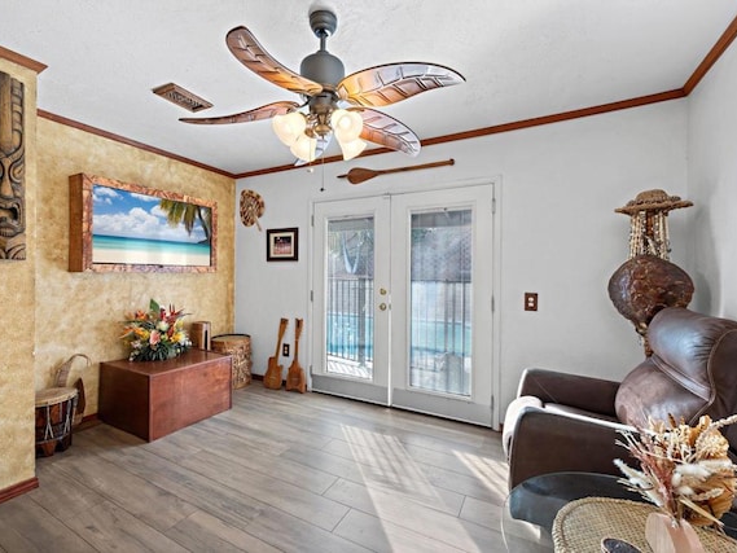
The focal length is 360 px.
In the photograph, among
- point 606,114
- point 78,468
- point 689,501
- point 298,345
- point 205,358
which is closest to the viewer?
point 689,501

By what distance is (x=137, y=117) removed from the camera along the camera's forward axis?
2.67 m

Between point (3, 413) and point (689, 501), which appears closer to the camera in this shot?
point (689, 501)

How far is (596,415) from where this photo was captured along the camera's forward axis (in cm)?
219

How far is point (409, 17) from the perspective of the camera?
167 centimetres

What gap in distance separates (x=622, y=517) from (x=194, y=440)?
2608 millimetres

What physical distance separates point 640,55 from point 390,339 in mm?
2580

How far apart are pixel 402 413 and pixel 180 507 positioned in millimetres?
1910

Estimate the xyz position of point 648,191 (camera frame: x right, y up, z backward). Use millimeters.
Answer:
(1764, 541, -2376)

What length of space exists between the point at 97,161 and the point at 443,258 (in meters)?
3.05

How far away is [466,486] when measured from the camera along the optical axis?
2174 millimetres

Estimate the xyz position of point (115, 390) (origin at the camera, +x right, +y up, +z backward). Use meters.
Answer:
(-2.04, -0.92, -2.82)

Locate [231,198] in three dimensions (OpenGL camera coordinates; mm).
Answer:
(-1642, 925, -4236)

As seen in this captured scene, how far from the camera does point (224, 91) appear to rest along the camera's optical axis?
2.30m

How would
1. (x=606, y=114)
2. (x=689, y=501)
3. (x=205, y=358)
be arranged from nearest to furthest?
(x=689, y=501) → (x=606, y=114) → (x=205, y=358)

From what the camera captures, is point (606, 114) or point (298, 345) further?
point (298, 345)

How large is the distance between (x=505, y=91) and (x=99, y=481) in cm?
350

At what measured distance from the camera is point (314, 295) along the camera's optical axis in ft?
12.5

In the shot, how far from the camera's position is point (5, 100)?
1830mm

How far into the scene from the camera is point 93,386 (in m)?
2.92

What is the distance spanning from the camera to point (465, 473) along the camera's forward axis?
2316 mm

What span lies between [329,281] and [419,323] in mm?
1041
